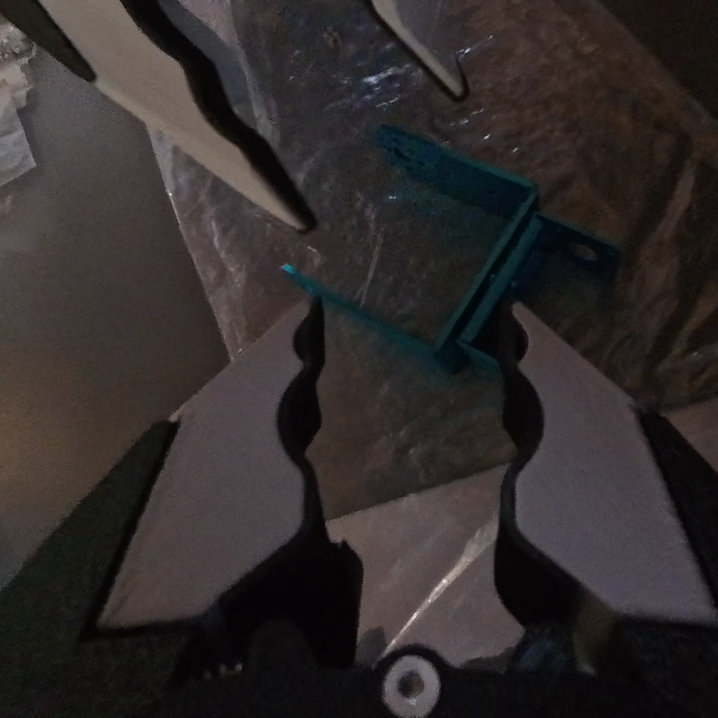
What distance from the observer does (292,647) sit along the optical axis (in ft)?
0.195

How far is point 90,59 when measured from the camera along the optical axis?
0.140 meters

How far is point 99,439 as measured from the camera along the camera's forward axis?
204 millimetres

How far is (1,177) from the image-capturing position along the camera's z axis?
0.266 meters

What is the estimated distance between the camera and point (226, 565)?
2.76 inches

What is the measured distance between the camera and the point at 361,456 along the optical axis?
6.43 inches

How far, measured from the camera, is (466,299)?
0.451 ft

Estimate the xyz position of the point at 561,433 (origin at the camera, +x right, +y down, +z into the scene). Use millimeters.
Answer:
(35, 13, 85)

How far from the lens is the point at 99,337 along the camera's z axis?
21.9 centimetres

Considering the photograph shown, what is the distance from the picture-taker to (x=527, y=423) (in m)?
0.100
